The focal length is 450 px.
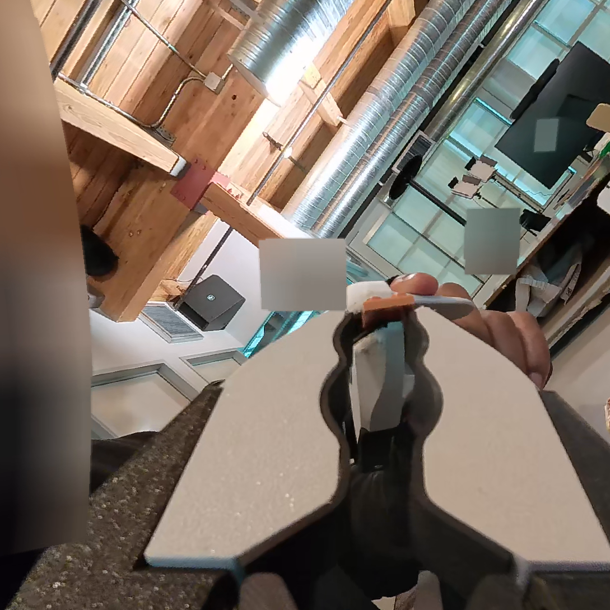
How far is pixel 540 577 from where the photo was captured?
5.4cm

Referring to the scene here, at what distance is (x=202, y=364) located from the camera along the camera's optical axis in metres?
4.306

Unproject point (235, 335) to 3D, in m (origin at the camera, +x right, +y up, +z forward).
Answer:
(-0.681, -0.385, 5.062)

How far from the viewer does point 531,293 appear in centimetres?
55.3

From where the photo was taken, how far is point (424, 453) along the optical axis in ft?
0.246

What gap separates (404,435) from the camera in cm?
22.5

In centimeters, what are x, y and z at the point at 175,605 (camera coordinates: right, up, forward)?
(-1.6, -3.9, 5.8)

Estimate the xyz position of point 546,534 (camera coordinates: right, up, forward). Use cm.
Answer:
(3.6, -3.4, 5.8)

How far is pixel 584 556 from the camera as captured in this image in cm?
5.5

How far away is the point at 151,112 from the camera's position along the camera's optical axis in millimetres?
3618

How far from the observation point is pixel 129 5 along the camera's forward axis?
2.869m

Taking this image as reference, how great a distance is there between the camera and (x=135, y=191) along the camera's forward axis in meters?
3.839
